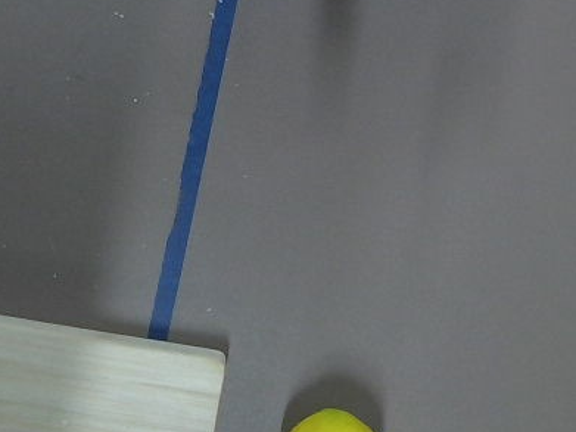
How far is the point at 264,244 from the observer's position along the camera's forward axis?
0.346 m

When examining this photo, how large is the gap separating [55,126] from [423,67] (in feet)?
0.610

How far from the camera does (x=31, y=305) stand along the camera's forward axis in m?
0.340

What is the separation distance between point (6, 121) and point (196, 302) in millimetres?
129

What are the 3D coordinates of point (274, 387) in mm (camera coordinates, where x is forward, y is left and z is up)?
(354, 7, -87)

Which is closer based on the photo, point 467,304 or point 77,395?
point 77,395

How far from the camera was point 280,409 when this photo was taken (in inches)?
13.99

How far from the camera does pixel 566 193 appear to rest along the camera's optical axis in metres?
0.354

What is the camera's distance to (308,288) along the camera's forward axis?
350 mm

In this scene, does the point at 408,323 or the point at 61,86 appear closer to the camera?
the point at 61,86

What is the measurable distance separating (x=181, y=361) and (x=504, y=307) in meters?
0.167

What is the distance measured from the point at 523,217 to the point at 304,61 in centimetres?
13.9

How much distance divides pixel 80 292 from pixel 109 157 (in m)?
0.069

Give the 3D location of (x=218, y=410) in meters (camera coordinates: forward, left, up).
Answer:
(0.353, 0.035, -0.098)

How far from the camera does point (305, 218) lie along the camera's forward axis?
1.134ft

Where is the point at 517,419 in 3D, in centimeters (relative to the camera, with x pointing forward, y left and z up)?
(36.6, -12.0, -10.6)

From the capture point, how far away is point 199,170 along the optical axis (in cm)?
33.9

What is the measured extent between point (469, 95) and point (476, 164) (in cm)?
3.6

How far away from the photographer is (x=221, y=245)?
0.344 metres

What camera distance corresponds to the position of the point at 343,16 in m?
0.335
